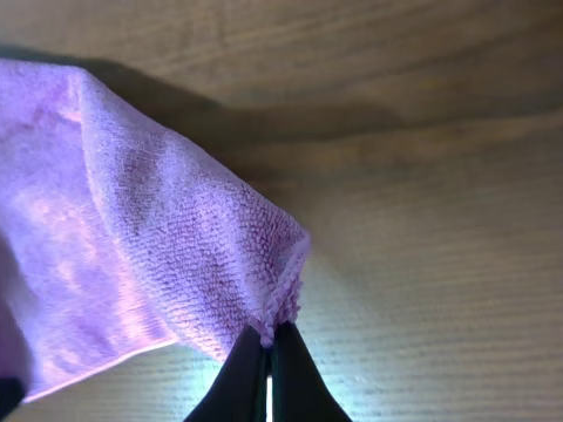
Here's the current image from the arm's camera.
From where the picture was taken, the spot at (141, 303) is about 20.9 centimetres away.
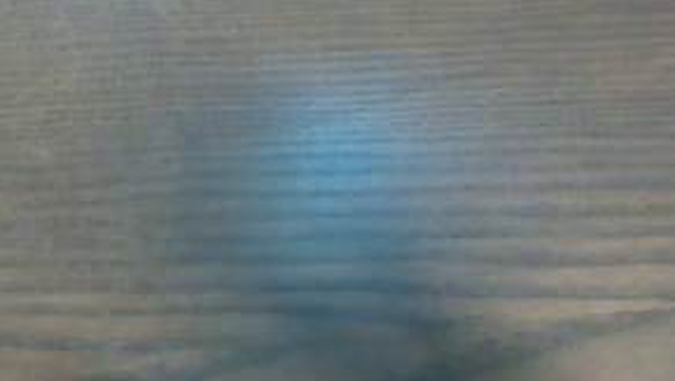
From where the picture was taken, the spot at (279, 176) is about 22.6 centimetres away.
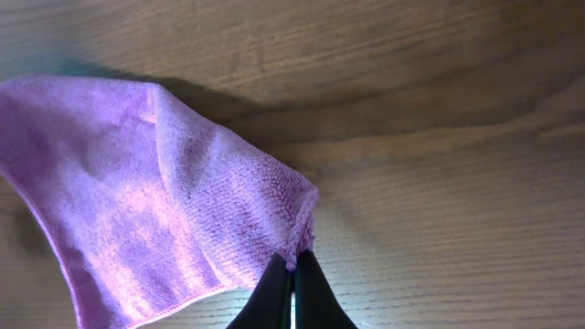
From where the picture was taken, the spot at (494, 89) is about 18.7 centimetres away.
